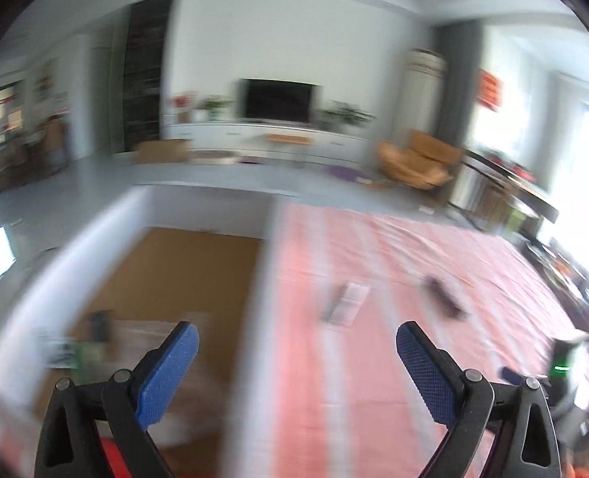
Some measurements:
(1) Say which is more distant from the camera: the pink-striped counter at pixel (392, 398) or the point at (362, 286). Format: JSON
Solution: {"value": "point at (362, 286)"}
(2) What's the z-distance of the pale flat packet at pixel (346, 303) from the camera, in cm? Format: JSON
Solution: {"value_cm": 34.3}
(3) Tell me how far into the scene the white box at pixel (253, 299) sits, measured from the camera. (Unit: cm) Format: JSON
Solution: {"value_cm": 32.1}
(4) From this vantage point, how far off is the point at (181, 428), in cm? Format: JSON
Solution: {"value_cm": 16.6}
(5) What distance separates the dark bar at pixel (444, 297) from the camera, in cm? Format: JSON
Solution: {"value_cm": 37.3}
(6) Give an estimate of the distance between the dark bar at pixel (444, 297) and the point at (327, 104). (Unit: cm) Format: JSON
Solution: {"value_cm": 275.6}
